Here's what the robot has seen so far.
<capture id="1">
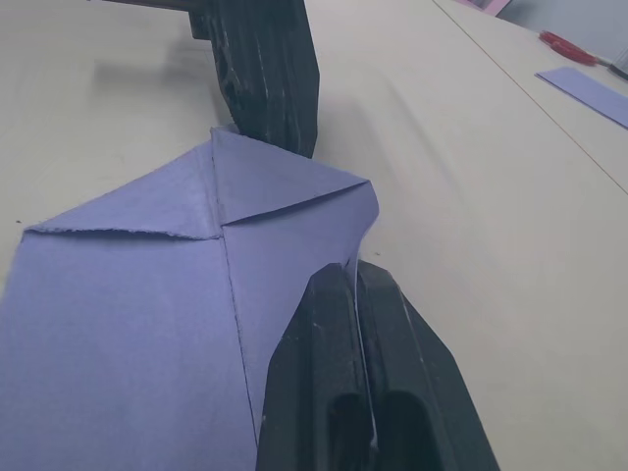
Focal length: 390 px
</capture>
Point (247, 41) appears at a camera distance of 128 millimetres.
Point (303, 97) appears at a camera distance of 137 millimetres.
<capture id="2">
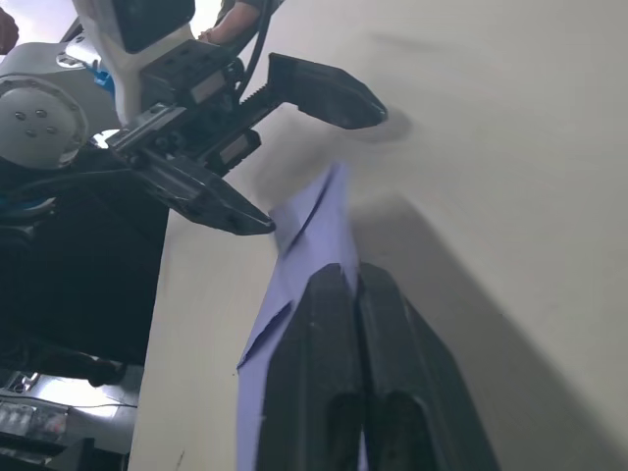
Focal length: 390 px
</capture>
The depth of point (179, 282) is 254 millimetres.
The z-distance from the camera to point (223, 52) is 182 millimetres.
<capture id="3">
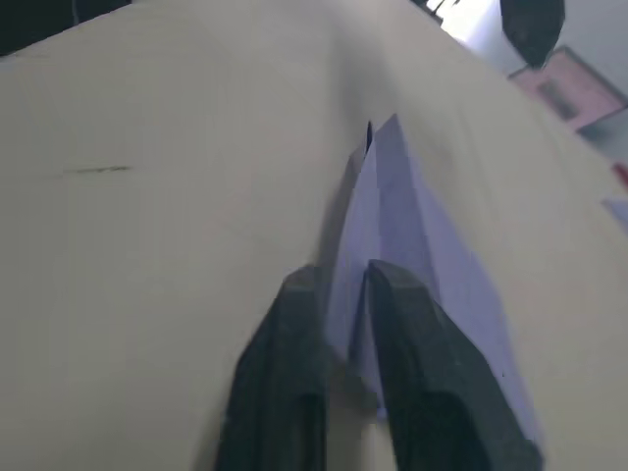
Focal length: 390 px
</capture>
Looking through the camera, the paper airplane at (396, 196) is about 156 millimetres away.
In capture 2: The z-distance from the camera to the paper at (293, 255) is 169 millimetres.
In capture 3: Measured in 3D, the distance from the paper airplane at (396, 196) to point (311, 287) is 85 millimetres.
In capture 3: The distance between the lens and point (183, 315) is 95 millimetres.
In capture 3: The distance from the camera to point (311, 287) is 83 millimetres.
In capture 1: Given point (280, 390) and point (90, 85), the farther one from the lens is point (90, 85).
